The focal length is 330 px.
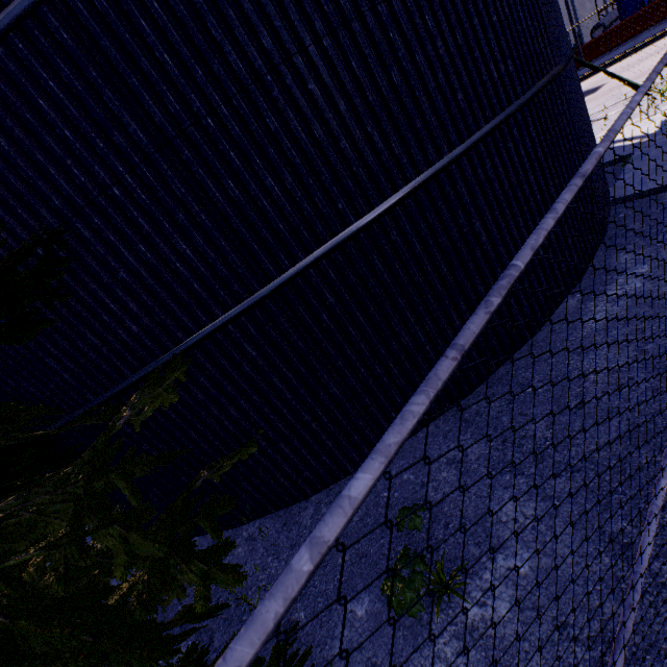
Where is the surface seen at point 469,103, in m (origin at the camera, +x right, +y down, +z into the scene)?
(1.69, -2.85, 4.13)

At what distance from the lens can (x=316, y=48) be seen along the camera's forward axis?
11.0ft

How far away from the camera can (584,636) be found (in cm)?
243

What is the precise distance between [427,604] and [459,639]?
366 mm

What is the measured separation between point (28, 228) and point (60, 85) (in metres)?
1.41

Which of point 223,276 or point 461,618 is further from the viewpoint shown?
point 223,276

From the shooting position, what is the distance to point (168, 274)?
3.71m

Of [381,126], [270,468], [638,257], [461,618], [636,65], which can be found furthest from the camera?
[636,65]

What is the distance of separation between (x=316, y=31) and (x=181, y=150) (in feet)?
5.89

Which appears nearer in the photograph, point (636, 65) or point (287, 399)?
point (287, 399)

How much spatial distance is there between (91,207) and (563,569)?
18.1 ft

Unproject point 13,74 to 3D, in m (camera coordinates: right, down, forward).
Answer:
(-2.85, -2.30, 2.96)

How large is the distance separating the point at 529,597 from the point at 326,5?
18.8 feet

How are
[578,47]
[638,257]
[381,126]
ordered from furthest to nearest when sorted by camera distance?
[578,47] → [638,257] → [381,126]

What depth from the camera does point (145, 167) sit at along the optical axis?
3314 millimetres

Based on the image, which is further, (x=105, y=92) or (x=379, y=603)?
(x=379, y=603)

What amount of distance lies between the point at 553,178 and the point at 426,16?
291 centimetres

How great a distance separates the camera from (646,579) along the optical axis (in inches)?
97.6

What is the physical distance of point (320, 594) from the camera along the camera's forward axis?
149 inches

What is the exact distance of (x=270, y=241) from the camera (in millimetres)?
3727

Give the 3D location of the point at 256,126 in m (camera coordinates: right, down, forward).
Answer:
(-0.78, -2.10, 3.39)

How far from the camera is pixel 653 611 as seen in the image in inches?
92.1

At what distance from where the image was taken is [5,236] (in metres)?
3.49
